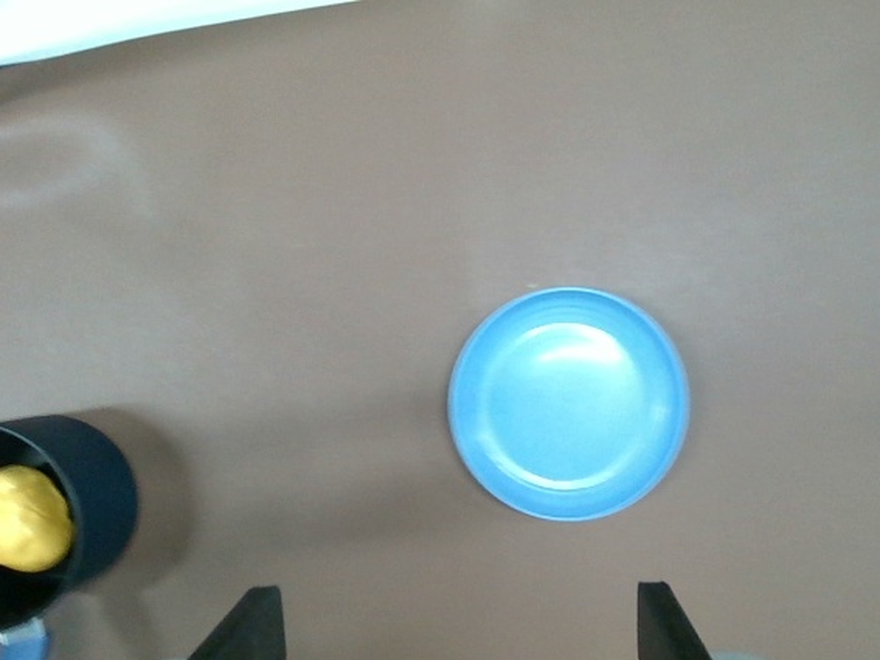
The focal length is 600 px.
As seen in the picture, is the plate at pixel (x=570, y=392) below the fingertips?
no
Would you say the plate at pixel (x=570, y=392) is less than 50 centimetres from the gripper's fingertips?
yes
